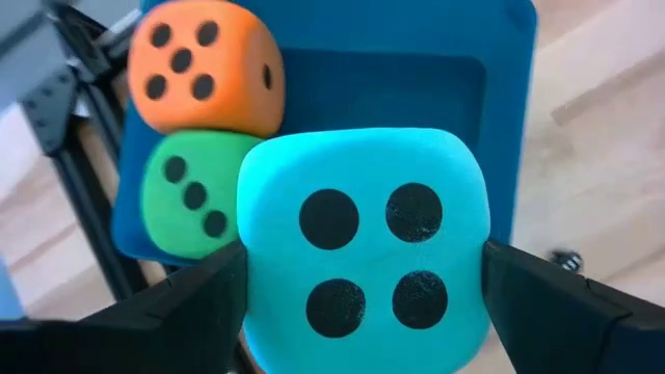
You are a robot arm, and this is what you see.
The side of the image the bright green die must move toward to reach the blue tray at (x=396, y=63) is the right.
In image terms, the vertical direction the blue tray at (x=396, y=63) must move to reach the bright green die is down.
